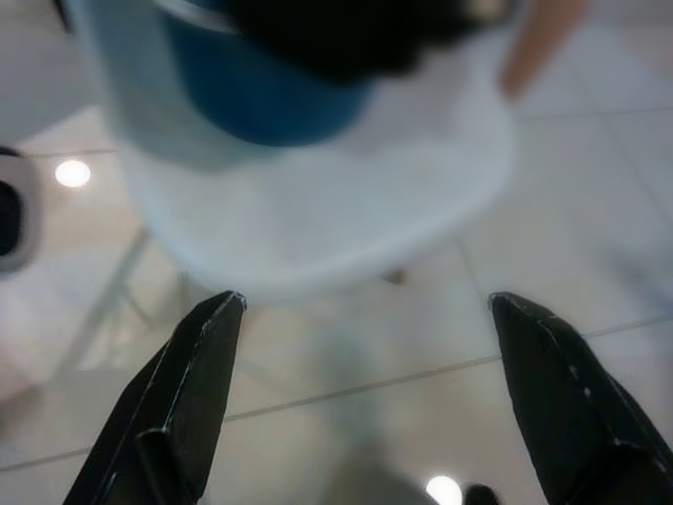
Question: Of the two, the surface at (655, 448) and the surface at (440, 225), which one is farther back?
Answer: the surface at (440, 225)

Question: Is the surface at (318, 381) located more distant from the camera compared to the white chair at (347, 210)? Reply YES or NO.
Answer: YES

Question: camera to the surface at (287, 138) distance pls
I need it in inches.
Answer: 17.9 inches

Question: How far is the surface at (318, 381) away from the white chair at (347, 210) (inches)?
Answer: 16.5 inches

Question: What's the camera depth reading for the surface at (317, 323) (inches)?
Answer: 31.5 inches

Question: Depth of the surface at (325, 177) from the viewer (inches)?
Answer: 18.4 inches

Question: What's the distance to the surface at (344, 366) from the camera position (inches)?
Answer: 30.9 inches

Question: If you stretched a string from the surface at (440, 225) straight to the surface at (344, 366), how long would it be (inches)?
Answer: 16.1 inches

